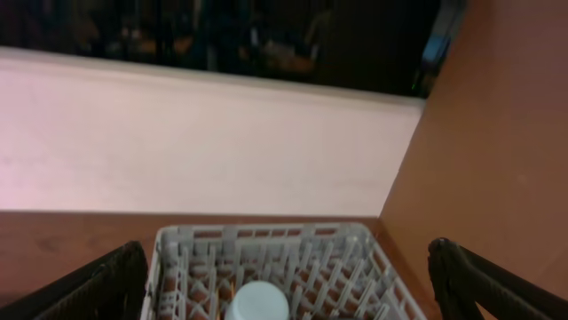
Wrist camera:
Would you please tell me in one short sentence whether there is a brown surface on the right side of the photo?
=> Yes, there is a brown surface on the right.
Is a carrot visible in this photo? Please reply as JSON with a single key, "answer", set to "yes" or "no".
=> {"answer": "no"}
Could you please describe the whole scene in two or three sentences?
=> A white, basket-like rack with a slanted lattice pattern sits near the bottom of the view, with a pale, rounded object in it. Behind it is a plain white panel with a dark, blurry area above, and a brown surface rises on the right. Black gripper fingers reach in from the lower left and lower right.
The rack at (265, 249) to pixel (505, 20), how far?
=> 675 millimeters
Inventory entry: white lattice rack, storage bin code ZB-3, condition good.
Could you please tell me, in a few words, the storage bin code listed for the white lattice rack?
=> ZB-3
